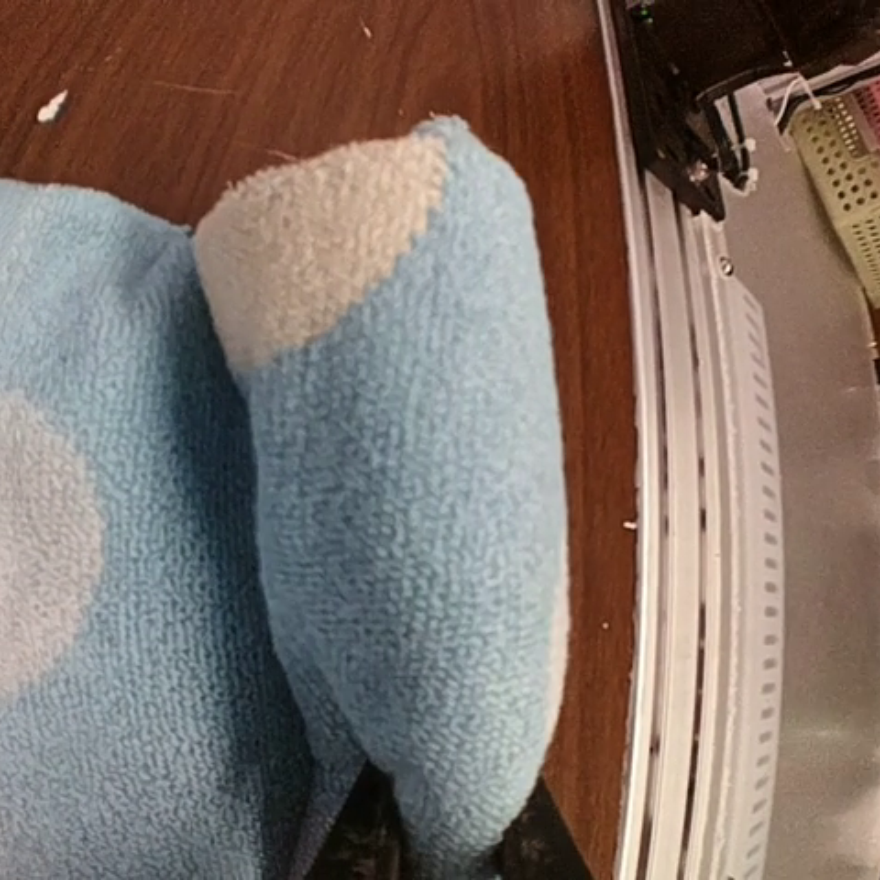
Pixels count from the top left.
Prompt: Distance, please: fingertips to the light blue towel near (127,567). [millimetres] Format: JSON
Response: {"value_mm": 61}

